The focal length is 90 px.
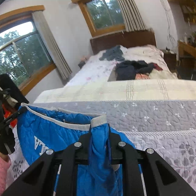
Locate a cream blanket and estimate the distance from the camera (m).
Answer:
(129,90), 0.446 m

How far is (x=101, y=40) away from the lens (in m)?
2.21

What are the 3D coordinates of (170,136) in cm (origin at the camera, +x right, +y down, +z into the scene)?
(23.2, 11.8, 20.7)

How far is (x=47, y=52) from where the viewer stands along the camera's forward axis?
5.689ft

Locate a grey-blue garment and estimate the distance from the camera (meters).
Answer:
(113, 53), 1.907 meters

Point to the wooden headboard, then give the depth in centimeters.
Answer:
[122,40], 201.7 centimeters

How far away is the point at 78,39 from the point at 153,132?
2.96m

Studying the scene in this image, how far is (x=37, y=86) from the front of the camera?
1528 mm

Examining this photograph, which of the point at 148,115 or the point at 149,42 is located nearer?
the point at 148,115

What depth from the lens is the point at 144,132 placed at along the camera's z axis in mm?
259

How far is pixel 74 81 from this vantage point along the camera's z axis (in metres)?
1.61

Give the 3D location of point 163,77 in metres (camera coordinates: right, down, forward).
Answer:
(0.637, -0.213, 0.728)

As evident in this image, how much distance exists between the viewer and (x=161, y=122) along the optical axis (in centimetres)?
25.9

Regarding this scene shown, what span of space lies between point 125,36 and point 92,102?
2293 millimetres

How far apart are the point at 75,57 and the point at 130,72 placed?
2251 millimetres

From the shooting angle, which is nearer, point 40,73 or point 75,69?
point 40,73

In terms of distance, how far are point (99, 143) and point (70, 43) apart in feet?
8.77

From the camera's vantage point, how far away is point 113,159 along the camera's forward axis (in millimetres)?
60

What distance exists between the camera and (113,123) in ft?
1.10

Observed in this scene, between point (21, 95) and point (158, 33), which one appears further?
point (158, 33)
